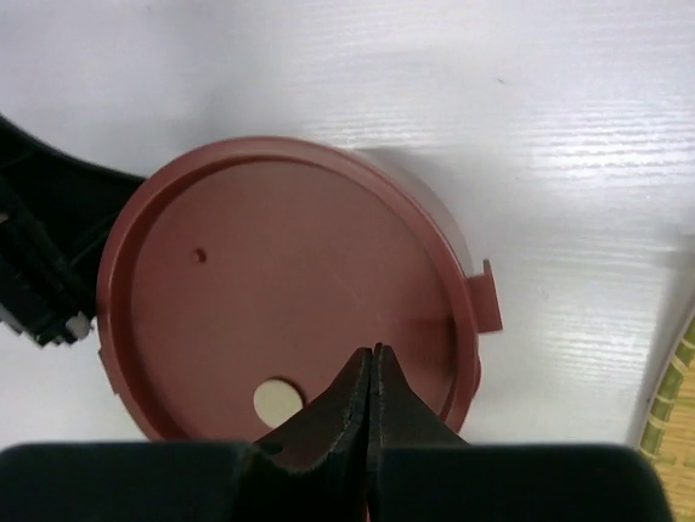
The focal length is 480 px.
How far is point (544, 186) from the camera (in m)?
0.236
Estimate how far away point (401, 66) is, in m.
0.233
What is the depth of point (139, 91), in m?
0.260
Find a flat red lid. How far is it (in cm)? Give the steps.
Pixel: (292, 281)
Endpoints: (96, 295), (493, 279)
Span in the image = sqrt((493 - 96)^2 + (295 - 279)^2) = 397 px
Actual span ≈ 14.9 cm
Distance = focal length * actual span / span in the image = 480 * 14.9 / 397 = 18.0 cm
